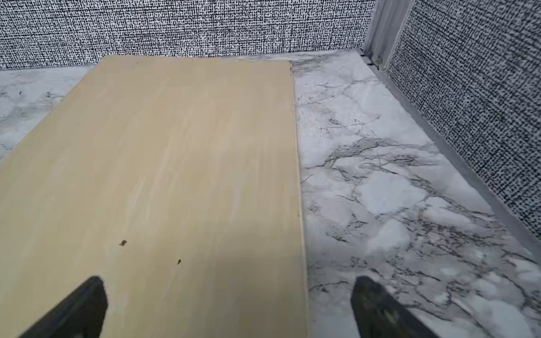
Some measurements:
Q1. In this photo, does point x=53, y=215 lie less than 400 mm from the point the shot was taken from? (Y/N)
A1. Y.

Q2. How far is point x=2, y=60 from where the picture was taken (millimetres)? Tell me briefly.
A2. The camera is separated from point x=2, y=60 by 337 mm.

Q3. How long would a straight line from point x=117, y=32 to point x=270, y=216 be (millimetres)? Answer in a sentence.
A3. The actual distance between point x=117, y=32 and point x=270, y=216 is close to 354 mm.

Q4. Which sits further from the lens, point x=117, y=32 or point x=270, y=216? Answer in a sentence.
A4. Of point x=270, y=216 and point x=117, y=32, the one sitting further away is point x=117, y=32.

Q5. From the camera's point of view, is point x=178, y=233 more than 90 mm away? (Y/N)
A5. Y.

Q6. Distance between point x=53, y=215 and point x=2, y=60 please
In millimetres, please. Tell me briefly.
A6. The distance of point x=53, y=215 from point x=2, y=60 is about 352 mm.

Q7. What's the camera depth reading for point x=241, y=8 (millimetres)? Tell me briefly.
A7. The picture puts point x=241, y=8 at a depth of 361 mm.

